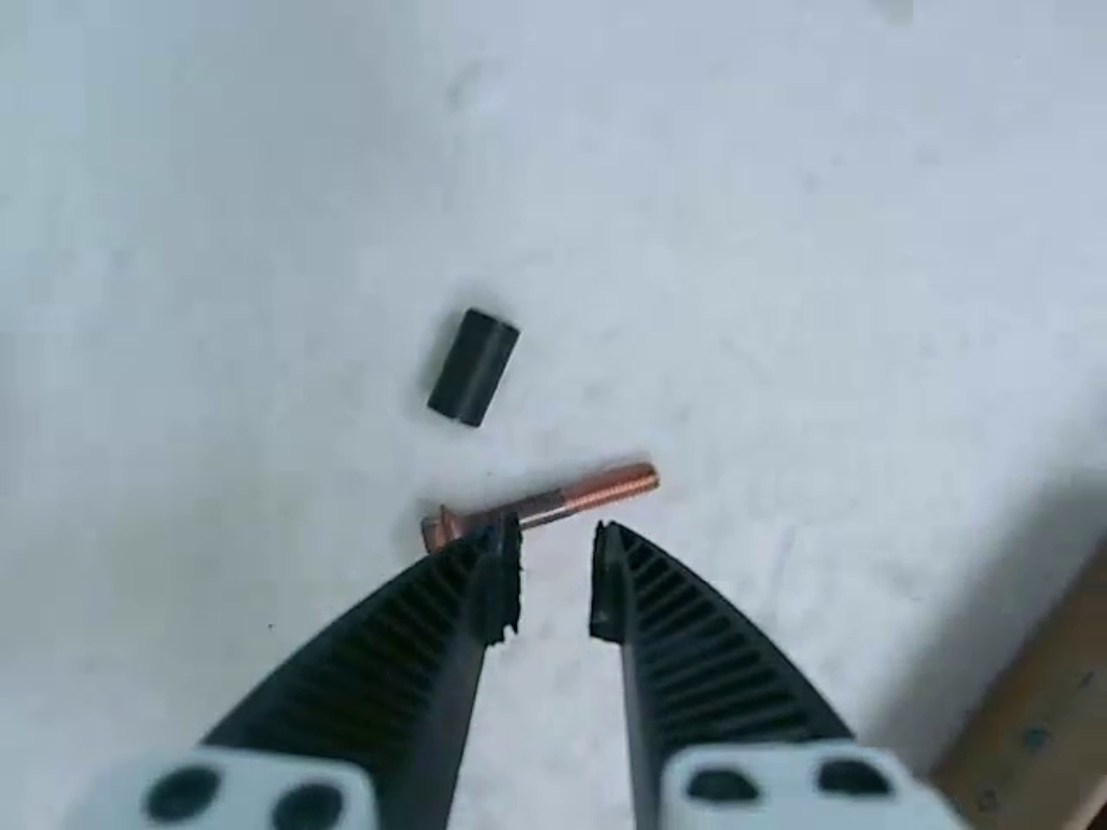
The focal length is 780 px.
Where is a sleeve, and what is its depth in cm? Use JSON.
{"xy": [471, 367], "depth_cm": 23.5}
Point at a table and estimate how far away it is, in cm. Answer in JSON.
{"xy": [831, 208], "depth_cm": 25.0}
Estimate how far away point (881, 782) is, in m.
0.07
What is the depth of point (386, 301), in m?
0.25
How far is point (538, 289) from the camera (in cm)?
24.8
